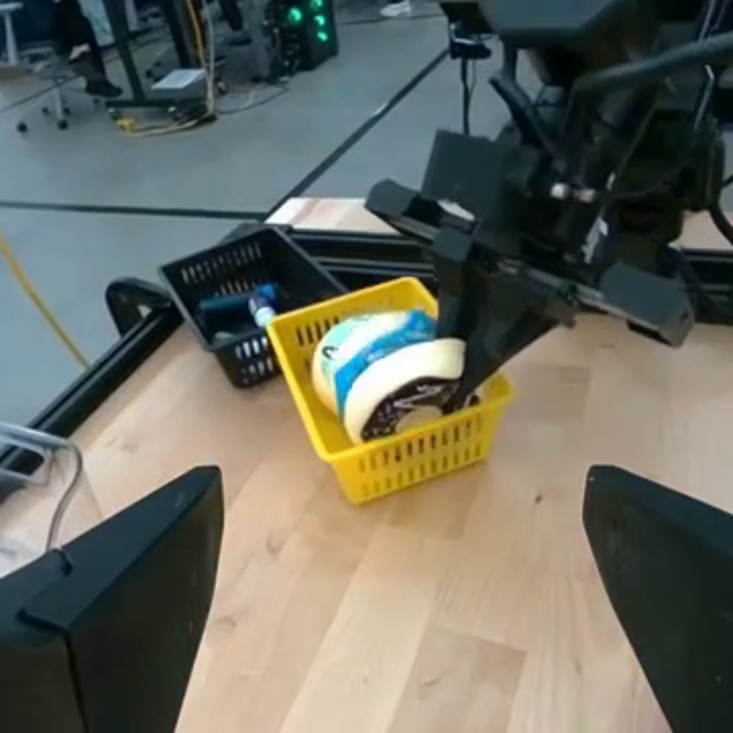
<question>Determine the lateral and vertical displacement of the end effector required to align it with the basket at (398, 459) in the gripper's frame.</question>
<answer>To center the basket at (398, 459) on the tool axis, the gripper moves 0.020 m right and 0.114 m down.</answer>
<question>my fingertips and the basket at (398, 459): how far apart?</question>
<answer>Measured from the fingertips, the basket at (398, 459) is 0.259 m away.</answer>
